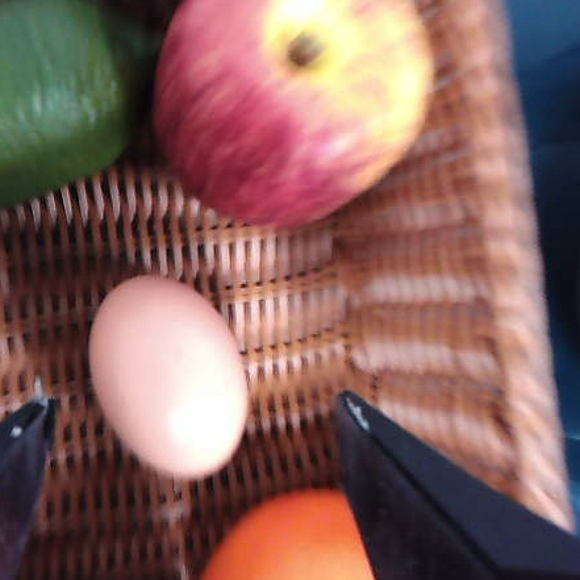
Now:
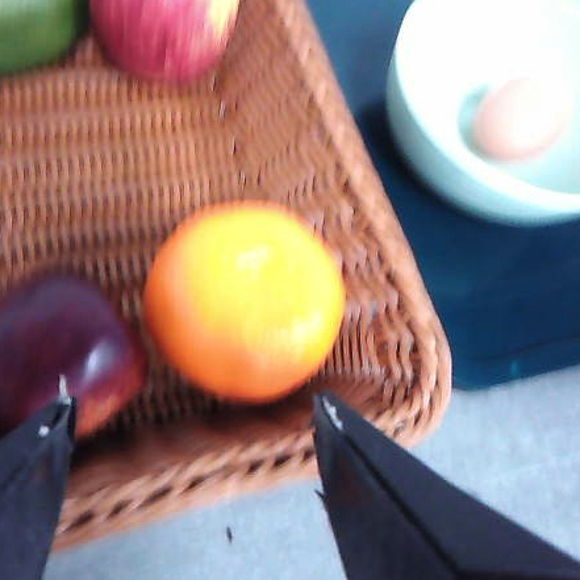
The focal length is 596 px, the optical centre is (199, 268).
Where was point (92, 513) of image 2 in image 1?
out of view
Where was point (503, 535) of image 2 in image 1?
on the gripper
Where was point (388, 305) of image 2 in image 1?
out of view
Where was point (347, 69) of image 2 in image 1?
[541, 153]
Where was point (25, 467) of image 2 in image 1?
on the gripper
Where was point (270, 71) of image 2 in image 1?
[431, 245]
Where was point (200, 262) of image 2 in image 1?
out of view
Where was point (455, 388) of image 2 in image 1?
out of view
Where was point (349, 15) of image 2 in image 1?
[566, 46]
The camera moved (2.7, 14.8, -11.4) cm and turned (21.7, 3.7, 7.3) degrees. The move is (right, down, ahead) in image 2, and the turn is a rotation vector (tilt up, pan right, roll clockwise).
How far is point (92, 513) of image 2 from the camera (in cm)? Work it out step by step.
In image 1: out of view, so can't triangulate
Depth ~ 18.2 cm
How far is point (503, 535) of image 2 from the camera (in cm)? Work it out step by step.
In image 1: it moves with the camera, so can't triangulate
Depth ~ 7.7 cm
